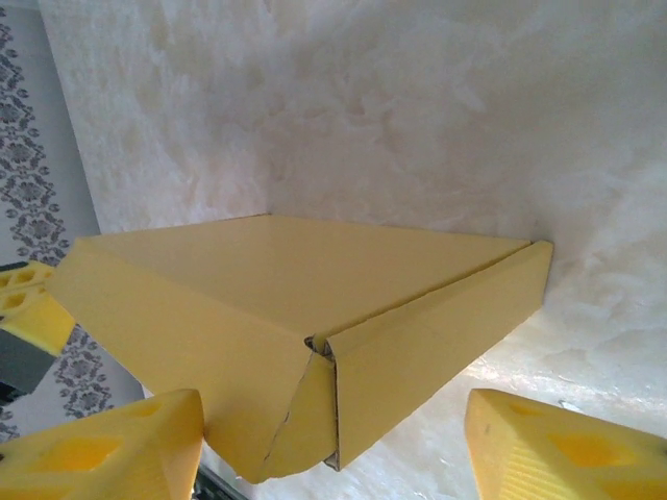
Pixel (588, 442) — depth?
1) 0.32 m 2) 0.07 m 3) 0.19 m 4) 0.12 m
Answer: 2) 0.07 m
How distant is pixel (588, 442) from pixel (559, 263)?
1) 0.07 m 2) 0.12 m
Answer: 2) 0.12 m
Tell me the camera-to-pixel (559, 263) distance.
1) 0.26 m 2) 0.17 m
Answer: 2) 0.17 m
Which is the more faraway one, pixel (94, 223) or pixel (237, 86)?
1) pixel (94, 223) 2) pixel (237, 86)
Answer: 1) pixel (94, 223)
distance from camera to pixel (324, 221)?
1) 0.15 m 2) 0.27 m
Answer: 2) 0.27 m
